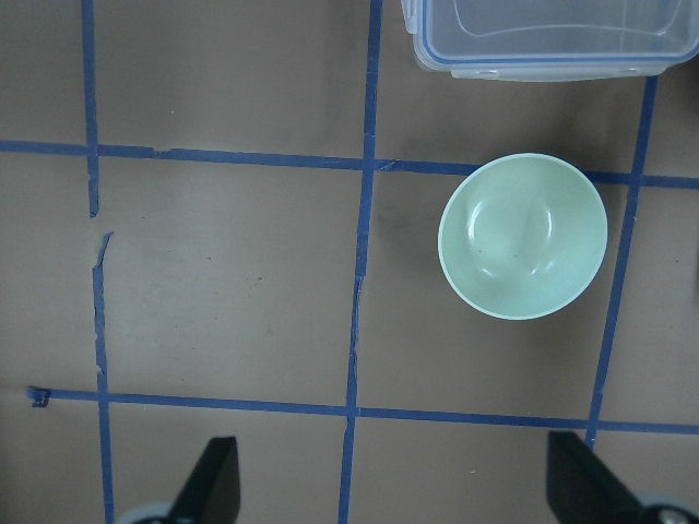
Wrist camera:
More than 22 cm between the camera and point (x=666, y=215)? Answer yes or no. Yes
What depth would a depth sensor at the camera report for point (x=573, y=185)? (in cm) 40.8
What distance is point (x=646, y=419) from the camera at? (in cm) 49.9
how far away is point (x=683, y=335) from the camera in this shot
(in cm) 48.1
Find the distance between point (x=658, y=333) and the camera. (in cm) 48.0
How far off is point (x=87, y=96) from whoever took this picture? (in cm) 44.3
Estimate how far from the lens point (x=405, y=151) is. (in cm) 44.9
